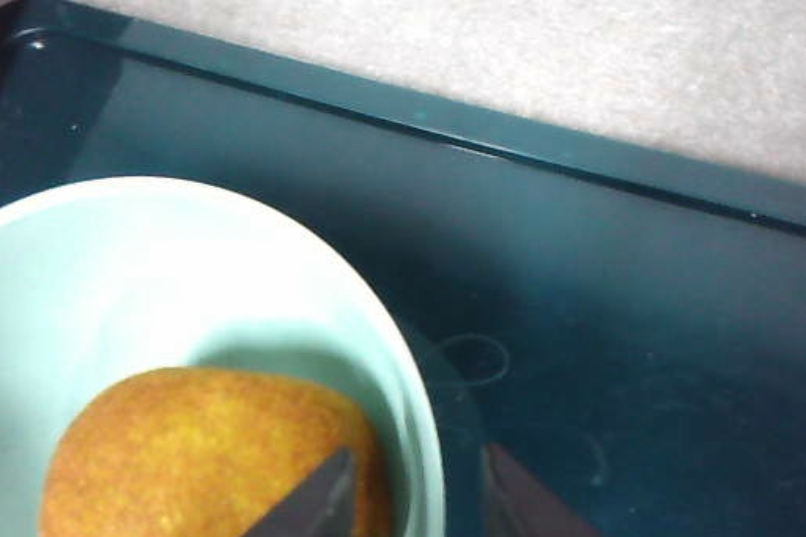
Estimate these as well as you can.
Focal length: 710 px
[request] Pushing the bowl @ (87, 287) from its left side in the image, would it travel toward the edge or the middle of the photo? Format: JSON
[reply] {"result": "the middle"}
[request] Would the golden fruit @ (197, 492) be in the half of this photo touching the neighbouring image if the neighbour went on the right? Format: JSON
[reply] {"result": "no"}
